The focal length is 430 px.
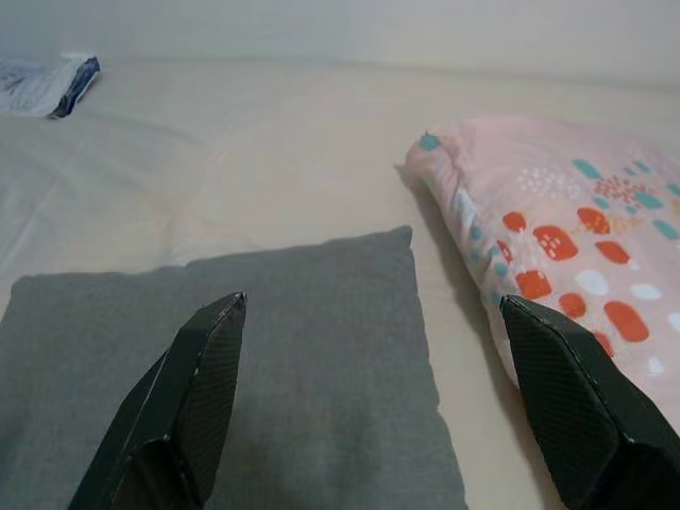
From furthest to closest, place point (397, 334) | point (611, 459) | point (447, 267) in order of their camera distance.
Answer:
1. point (447, 267)
2. point (397, 334)
3. point (611, 459)

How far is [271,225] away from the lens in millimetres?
569

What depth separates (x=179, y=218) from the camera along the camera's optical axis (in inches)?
23.08

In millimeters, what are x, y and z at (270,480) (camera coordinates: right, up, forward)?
(-47, -158, 298)

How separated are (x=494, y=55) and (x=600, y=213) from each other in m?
0.531

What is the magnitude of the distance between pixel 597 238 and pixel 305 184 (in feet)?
1.223

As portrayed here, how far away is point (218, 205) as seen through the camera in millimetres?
598

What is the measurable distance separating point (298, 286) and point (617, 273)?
28.0 cm

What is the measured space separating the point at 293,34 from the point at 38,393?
73.9cm

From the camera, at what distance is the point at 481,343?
462 millimetres

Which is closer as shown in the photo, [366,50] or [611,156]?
[611,156]

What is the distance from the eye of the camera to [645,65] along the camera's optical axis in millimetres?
834

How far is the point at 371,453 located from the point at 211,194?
0.429 meters

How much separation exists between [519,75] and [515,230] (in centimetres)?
57.7

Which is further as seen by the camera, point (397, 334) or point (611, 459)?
point (397, 334)

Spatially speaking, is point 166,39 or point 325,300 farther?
point 166,39

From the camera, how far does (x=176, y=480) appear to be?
0.233 feet

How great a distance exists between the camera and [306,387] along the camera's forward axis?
0.319 m

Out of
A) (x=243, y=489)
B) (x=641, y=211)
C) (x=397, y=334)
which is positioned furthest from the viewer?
(x=641, y=211)

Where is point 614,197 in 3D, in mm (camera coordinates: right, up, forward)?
(289, 56, 452)

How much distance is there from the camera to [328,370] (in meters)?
0.327

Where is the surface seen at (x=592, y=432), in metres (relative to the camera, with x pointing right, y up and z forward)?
(0.043, -0.031, 0.073)

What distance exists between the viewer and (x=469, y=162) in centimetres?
50.2
